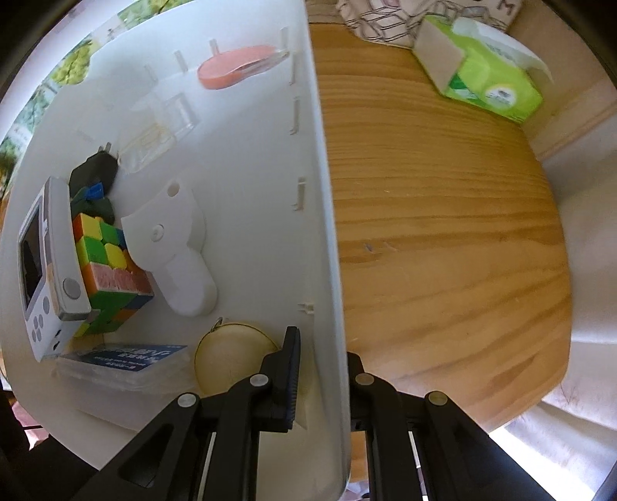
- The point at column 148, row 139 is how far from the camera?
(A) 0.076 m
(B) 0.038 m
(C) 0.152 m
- (C)
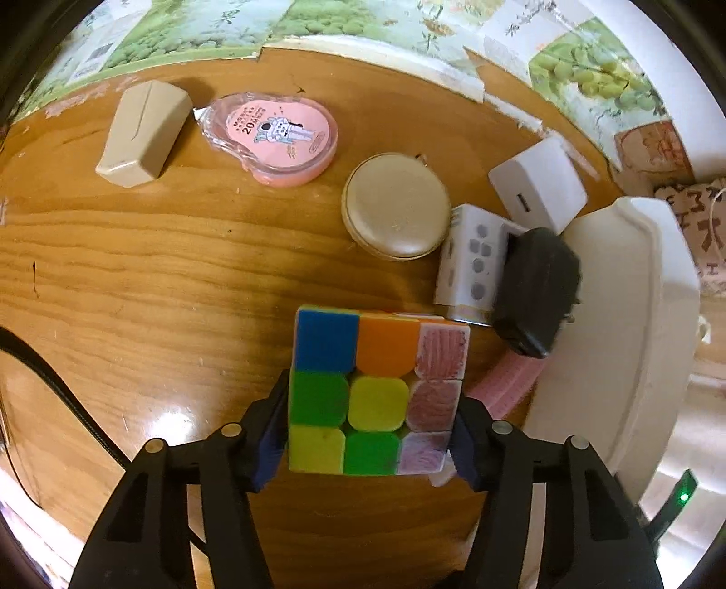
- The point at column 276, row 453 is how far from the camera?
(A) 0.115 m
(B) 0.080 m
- (B)
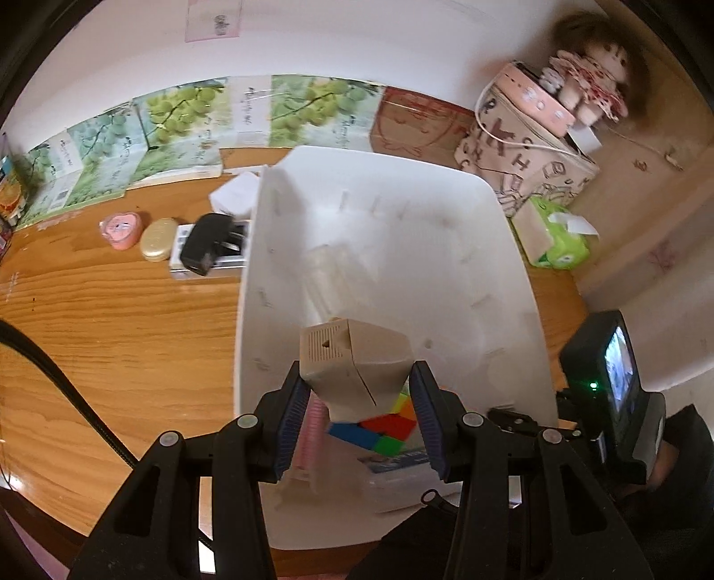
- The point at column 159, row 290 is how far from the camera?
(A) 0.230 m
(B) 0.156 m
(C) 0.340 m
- (A)
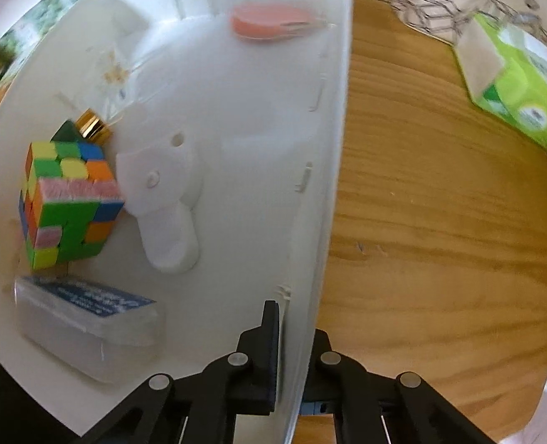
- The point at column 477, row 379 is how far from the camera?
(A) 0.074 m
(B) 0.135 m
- (B)
